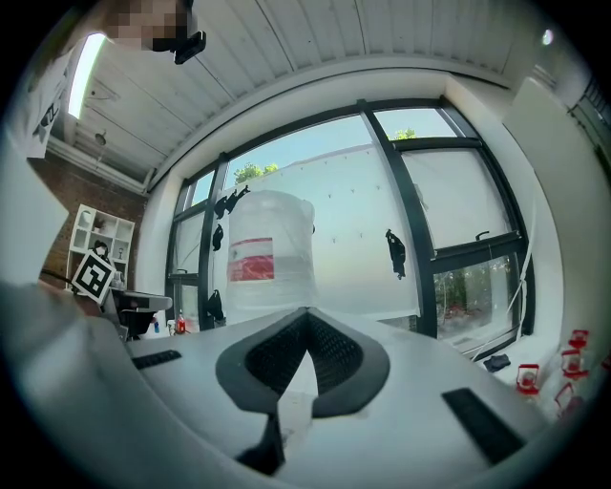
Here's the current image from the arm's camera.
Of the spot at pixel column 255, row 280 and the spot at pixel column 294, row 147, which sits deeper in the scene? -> the spot at pixel column 294, row 147
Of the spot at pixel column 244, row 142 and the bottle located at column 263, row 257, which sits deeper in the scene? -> the spot at pixel column 244, row 142
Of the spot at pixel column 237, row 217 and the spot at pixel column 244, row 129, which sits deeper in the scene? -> the spot at pixel column 244, row 129
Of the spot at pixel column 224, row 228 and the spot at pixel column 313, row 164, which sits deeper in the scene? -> the spot at pixel column 224, row 228
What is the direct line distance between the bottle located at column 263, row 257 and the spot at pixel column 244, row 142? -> approximately 1.85 m
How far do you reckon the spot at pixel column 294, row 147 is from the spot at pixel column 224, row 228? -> approximately 1.08 m
